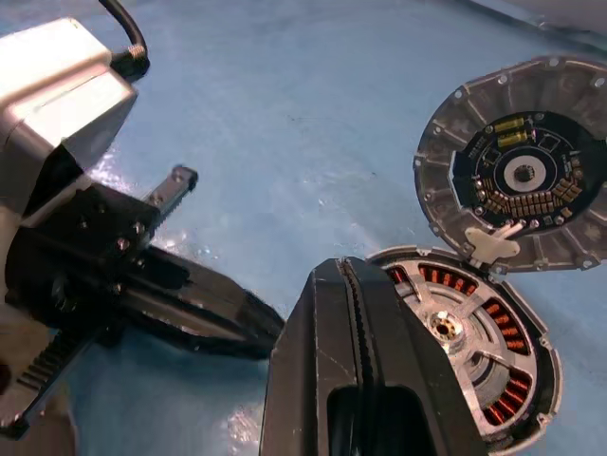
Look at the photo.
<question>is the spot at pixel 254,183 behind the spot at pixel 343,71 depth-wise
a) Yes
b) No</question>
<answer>b</answer>
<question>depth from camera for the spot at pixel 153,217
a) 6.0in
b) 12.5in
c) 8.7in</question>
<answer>a</answer>
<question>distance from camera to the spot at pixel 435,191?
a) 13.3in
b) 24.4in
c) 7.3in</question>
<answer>c</answer>
